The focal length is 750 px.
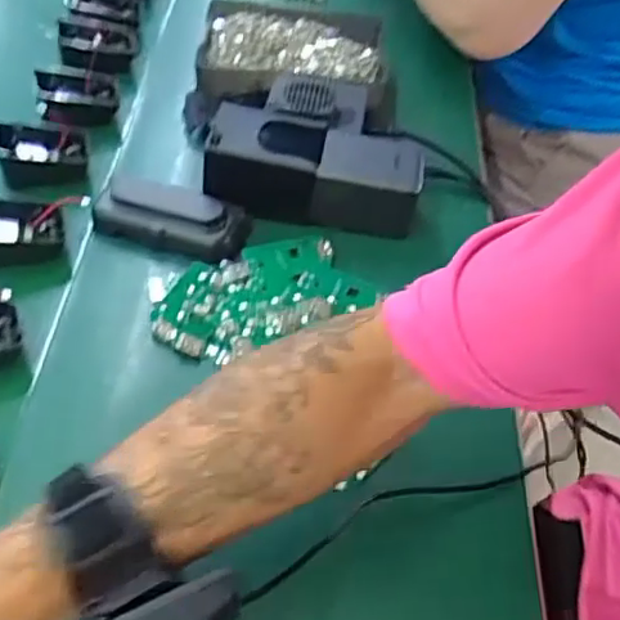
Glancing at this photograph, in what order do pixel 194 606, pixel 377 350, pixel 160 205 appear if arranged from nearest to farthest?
pixel 194 606 → pixel 377 350 → pixel 160 205

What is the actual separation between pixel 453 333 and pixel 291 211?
26.9cm

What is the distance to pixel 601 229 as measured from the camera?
0.939 feet

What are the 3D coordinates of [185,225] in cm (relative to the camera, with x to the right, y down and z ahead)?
(-8.6, -5.8, 52.2)

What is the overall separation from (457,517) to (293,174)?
0.260m

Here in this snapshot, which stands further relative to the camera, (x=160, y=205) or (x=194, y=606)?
(x=160, y=205)

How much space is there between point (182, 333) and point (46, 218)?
14.6 cm

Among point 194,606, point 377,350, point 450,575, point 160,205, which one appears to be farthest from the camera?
point 160,205

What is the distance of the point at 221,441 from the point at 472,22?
1.671ft

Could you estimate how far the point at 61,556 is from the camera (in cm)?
28.6

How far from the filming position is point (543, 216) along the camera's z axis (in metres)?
0.323

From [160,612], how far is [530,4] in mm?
590

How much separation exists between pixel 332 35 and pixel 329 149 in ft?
0.636

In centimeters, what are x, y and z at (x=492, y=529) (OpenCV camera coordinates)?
(10.5, 12.6, 42.7)

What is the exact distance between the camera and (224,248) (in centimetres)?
53.0

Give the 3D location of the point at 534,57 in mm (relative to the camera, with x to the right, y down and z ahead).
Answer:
(234, -264, 785)

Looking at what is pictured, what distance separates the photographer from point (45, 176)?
57.6cm

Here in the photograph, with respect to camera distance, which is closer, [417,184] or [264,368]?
[264,368]

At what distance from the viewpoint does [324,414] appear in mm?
331

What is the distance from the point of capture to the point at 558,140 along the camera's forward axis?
2.649 ft

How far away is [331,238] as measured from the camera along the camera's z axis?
554mm

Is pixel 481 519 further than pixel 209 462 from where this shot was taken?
Yes

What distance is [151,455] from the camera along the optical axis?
30.8 centimetres
